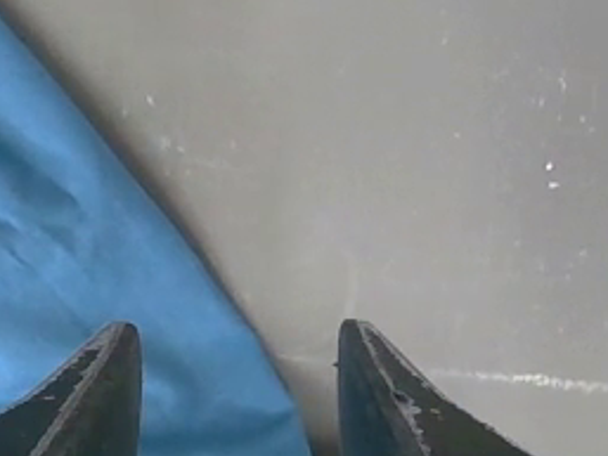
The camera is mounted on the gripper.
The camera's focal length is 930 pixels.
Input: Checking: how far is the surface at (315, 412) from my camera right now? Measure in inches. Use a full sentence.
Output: The range from the camera to the surface at (315, 412) is 11 in.
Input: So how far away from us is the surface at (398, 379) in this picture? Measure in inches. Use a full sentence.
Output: The distance from the camera to the surface at (398, 379) is 5 in.
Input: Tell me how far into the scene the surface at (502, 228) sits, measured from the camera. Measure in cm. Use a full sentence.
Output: Measured from the camera, the surface at (502, 228) is 26 cm away.
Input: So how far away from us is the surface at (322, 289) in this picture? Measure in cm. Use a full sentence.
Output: The surface at (322, 289) is at a depth of 26 cm.
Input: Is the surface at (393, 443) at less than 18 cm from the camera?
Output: yes
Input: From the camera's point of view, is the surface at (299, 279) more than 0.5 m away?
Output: no
